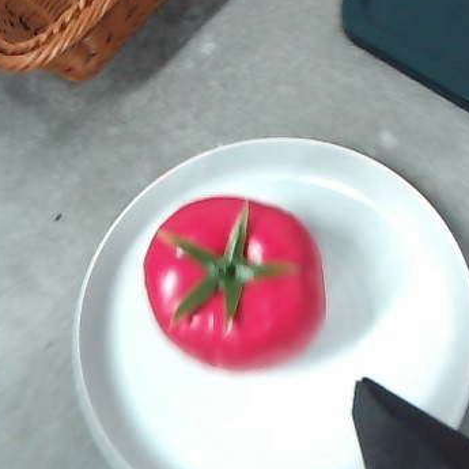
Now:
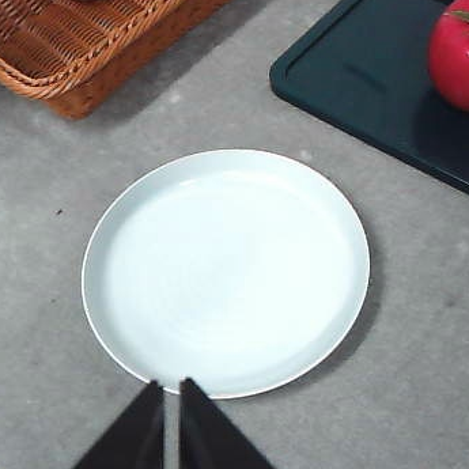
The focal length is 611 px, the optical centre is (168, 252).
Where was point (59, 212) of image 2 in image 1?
[57, 218]
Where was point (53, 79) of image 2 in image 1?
[34, 44]
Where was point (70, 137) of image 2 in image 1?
[72, 109]
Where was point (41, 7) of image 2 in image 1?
out of view
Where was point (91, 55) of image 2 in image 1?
[83, 2]
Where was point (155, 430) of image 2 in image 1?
on the gripper
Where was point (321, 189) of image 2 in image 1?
[409, 205]
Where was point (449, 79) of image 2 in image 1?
out of view
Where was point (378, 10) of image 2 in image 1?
out of view
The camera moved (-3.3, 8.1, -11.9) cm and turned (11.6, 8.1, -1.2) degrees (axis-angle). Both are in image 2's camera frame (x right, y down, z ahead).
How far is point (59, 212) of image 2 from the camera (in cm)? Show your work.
Match in image 1: (57, 218)
Lens distortion: small
Without the rotation = (57, 218) rotated by (-11.6, -8.1, 1.2) degrees = (-38, 340)
Shift in y = 340 - 212 = 128 px
Pixels from centre = 340 - 252 = 88 px
Depth = (focal length * move down - pixels from centre * move ahead) / shift = (611 * 8.1 - 88 * (-11.9)) / 128 = (4949.1 - (-1047.2)) / 128 = 5996.3 / 128 = 46.8 cm
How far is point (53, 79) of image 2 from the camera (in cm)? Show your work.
Match in image 1: (34, 44)
Lens distortion: small
Without the rotation = (34, 44) rotated by (-11.6, -8.1, 1.2) degrees = (-48, 166)
Shift in x = -48 - 53 = -101 px
Pixels from centre = -48 - 168 = -216 px
Depth = (focal length * move right - pixels from centre * move ahead) / shift = (611 * (-3.3) - (-216) * (-11.9)) / (-101) = (-2016.3 - 2570.4) / (-101) = -4586.7 / (-101) = 45.4 cm
